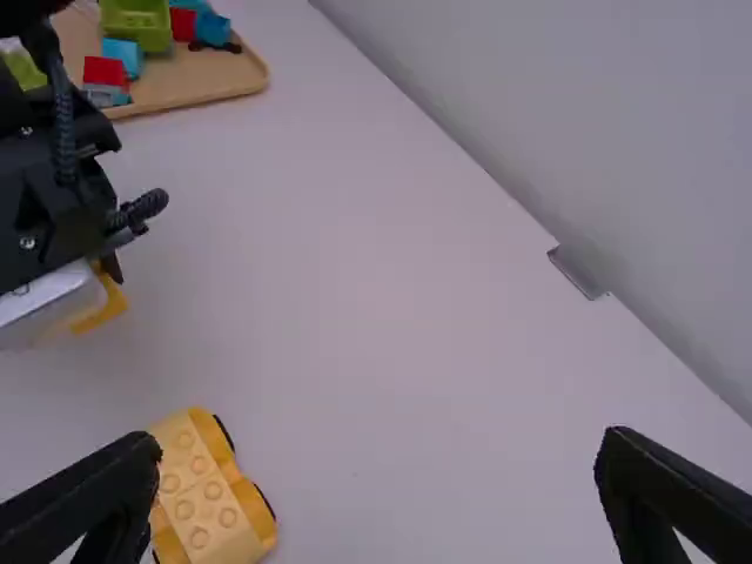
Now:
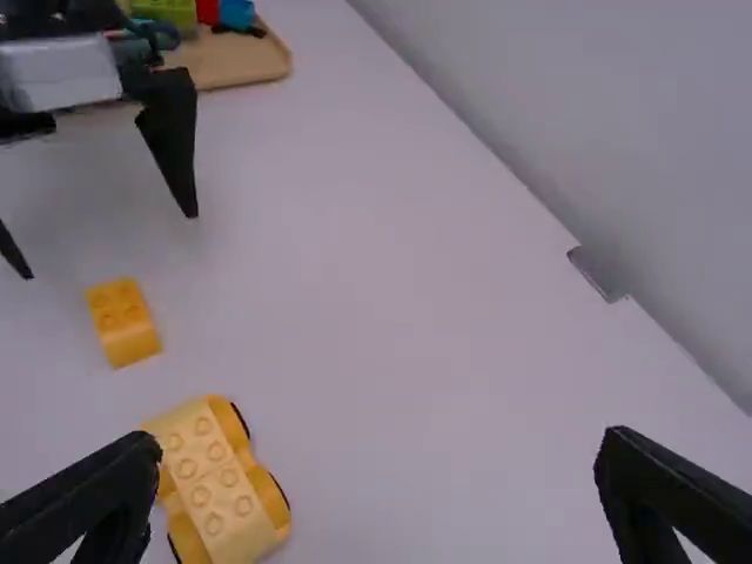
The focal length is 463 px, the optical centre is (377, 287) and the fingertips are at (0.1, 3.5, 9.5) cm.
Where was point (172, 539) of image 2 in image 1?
[157, 555]
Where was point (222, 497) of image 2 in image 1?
[206, 510]
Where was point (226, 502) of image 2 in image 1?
[211, 515]
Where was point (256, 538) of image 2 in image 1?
[241, 550]
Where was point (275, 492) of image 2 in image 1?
[260, 503]
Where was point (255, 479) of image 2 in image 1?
[239, 491]
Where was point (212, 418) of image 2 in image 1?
[194, 432]
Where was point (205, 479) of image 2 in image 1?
[188, 493]
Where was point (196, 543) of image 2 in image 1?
[181, 557]
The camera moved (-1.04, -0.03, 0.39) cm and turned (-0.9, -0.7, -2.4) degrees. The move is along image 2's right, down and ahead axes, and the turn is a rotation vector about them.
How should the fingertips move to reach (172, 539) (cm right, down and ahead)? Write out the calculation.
In image 1: (157, 555)
Lens distortion: small
Corrected for the turn = (157, 555) rotated by (0.9, 0.7, 2.4) degrees = (155, 535)
Shift in x = 155 - 172 = -17 px
Pixels from centre = 155 - 377 = -222 px
Depth = (focal length * move right - pixels from centre * move ahead) / shift = (463 * (-1.04) - (-222) * 0.39) / (-17) = (-481.52 - (-86.58)) / (-17) = -394.94 / (-17) = 23.2 cm
Right of the camera ≈ -10.4 cm
Down from the camera ≈ 12.8 cm
From the fingertips = (right, down, depth) - fingertips = (-10.4, 12.8, 23.2) - (0.1, 3.5, 9.5) = (-10.5, 9.3, 13.7) cm
Between the fingers? no
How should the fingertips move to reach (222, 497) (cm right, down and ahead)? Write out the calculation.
In image 1: (206, 510)
Lens distortion: small
Corrected for the turn = (206, 510) rotated by (0.9, 0.7, 2.4) degrees = (205, 493)
Shift in x = 205 - 222 = -17 px
Pixels from centre = 205 - 377 = -172 px
Depth = (focal length * move right - pixels from centre * move ahead) / shift = (463 * (-1.04) - (-172) * 0.39) / (-17) = (-481.52 - (-67.08)) / (-17) = -414.44 / (-17) = 24.4 cm
Right of the camera ≈ -8.3 cm
Down from the camera ≈ 11.2 cm
From the fingertips = (right, down, depth) - fingertips = (-8.3, 11.2, 24.4) - (0.1, 3.5, 9.5) = (-8.4, 7.7, 14.9) cm
Between the fingers? no
